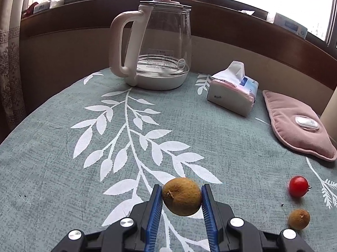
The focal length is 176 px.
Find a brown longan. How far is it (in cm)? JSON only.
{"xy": [182, 196], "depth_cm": 10.9}
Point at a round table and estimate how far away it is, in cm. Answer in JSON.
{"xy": [41, 184], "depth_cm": 13.9}
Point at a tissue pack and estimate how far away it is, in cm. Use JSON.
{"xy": [232, 93], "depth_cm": 31.8}
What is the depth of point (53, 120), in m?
0.207
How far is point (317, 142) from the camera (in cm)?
26.3
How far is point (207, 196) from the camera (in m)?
0.106
